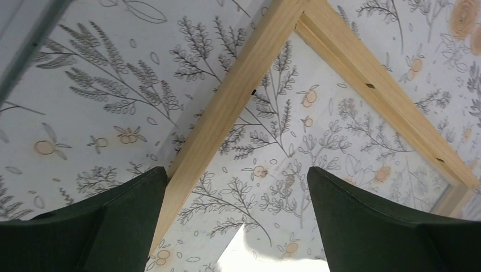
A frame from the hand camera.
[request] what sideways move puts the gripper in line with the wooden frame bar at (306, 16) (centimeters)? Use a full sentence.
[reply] Measured sideways from the fingers, the position of the wooden frame bar at (306, 16) is 4.4 centimetres right.
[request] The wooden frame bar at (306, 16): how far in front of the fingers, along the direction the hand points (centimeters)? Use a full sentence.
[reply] The axial distance from the jaws to the wooden frame bar at (306, 16) is 8.0 centimetres.
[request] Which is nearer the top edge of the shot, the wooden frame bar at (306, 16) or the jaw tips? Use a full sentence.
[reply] The wooden frame bar at (306, 16) is closer to the top edge than the jaw tips.
